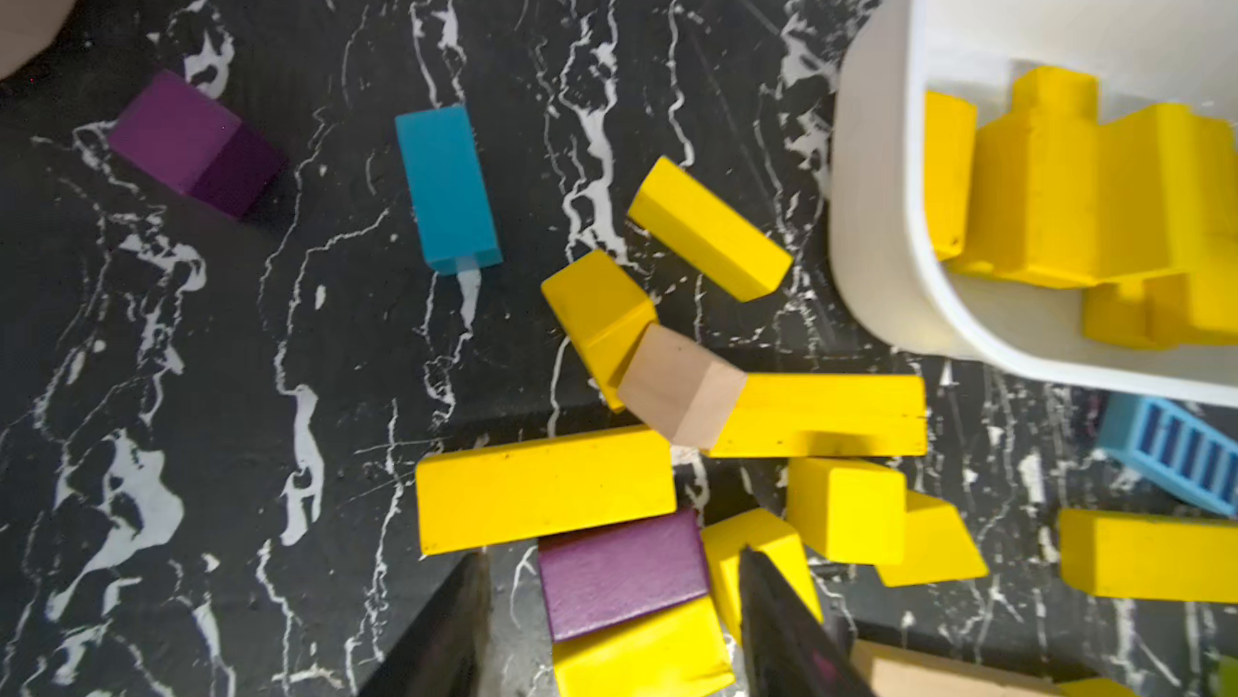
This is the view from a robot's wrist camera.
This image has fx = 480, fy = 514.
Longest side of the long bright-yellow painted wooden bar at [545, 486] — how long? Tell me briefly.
8.9 cm end to end.
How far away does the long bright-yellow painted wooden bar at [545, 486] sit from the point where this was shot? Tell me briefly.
Its depth is about 16.8 cm.
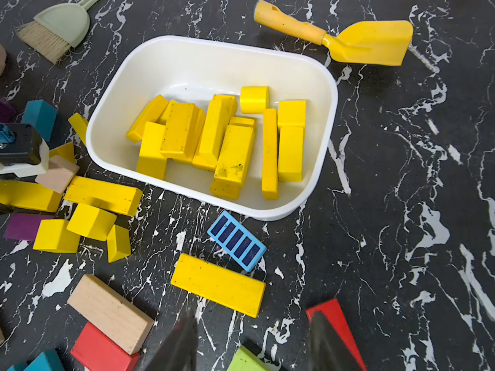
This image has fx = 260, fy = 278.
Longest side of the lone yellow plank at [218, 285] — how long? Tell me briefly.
9.0 cm end to end.
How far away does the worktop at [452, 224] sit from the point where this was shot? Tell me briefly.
Its depth is about 24.7 cm.
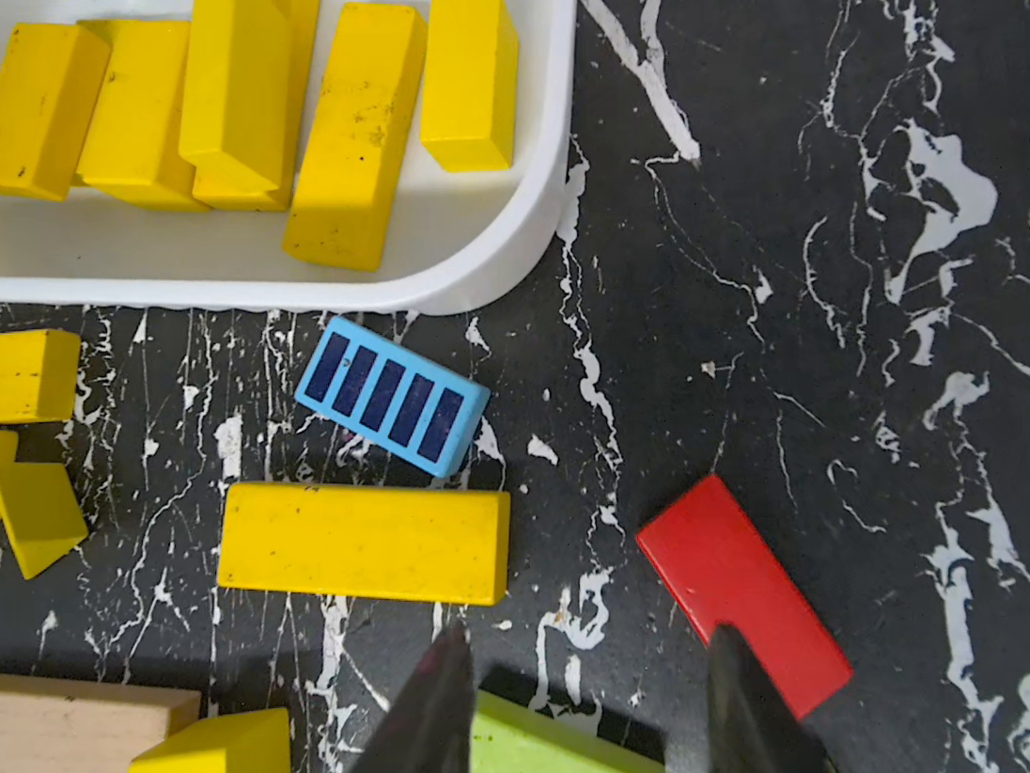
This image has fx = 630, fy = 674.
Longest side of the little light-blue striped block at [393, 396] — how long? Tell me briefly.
5.9 cm end to end.
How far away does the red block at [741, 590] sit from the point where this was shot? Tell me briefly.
Its depth is about 17.7 cm.
